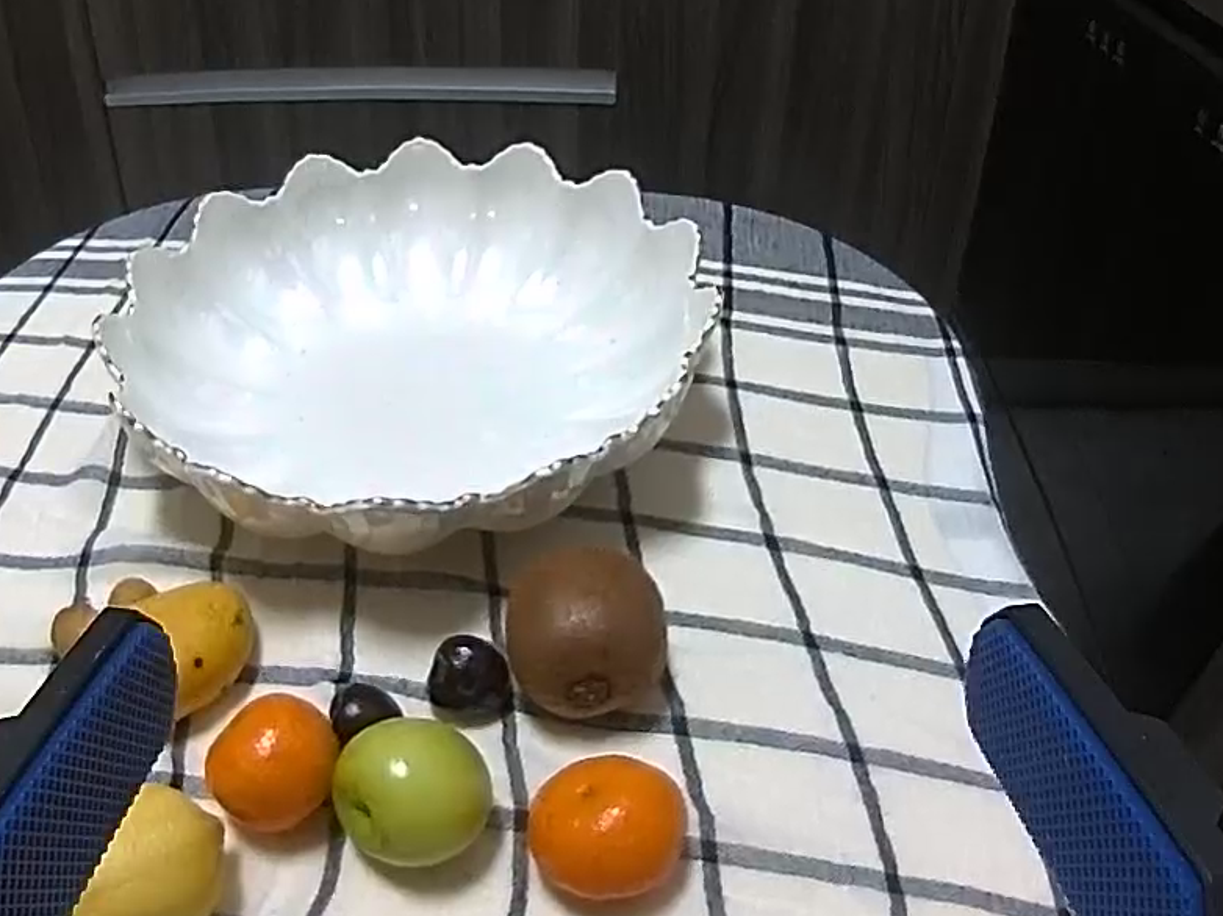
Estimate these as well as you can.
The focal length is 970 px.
(1) If the image were rotated by four quarter turns, would the lemon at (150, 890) sit on the right or left?
Solution: left
(2) To carry something from the lemon over to the green apple, which direction in the camera image does the arm travel, left or right?
Solution: right
(3) Which has less clearance from the photo's bottom edge, the kiwi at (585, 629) or the lemon?
Solution: the lemon
